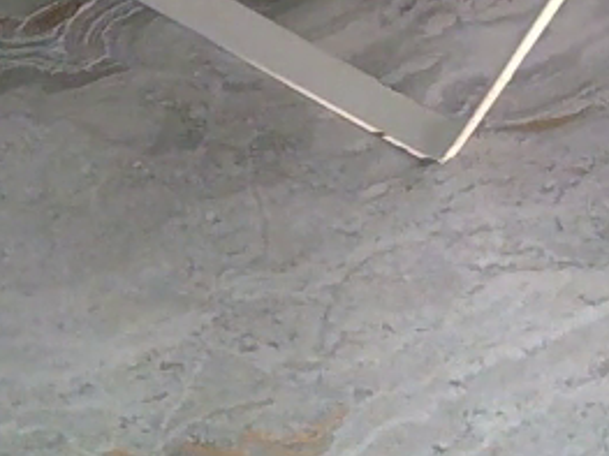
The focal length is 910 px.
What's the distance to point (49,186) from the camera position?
7.6 inches

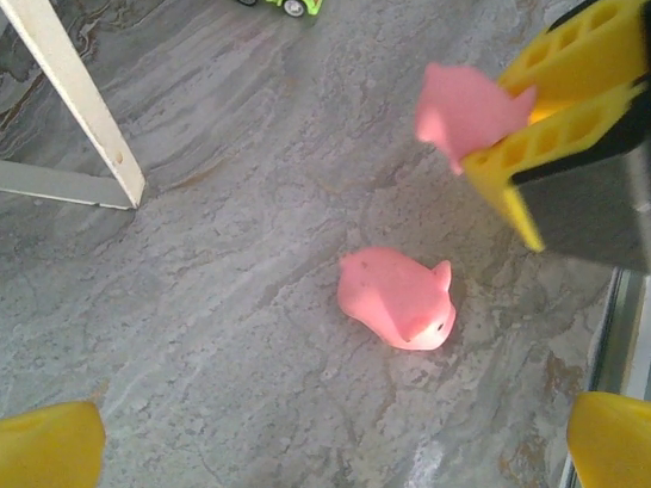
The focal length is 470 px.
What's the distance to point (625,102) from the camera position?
4.7 inches

